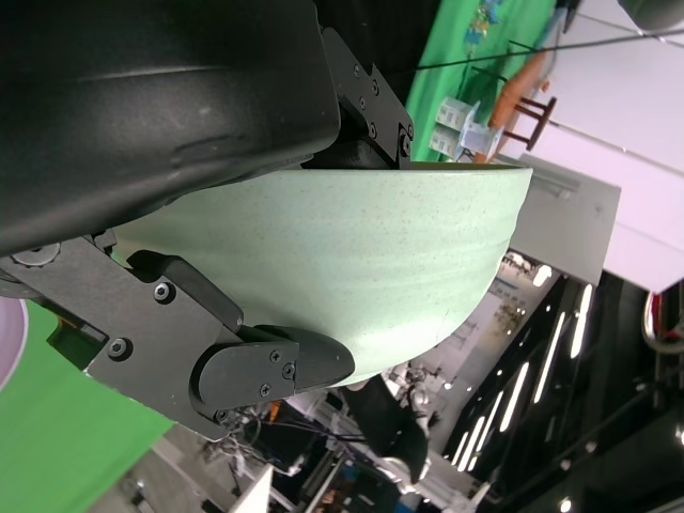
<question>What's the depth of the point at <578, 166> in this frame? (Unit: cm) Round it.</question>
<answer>Approximately 180 cm</answer>
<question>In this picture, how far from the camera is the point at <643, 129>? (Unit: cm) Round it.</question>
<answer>Approximately 158 cm</answer>
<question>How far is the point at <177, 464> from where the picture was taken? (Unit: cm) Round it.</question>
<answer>Approximately 162 cm</answer>
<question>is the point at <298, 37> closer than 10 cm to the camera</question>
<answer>Yes</answer>
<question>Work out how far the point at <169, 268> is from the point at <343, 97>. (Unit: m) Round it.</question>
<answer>Approximately 0.05 m</answer>
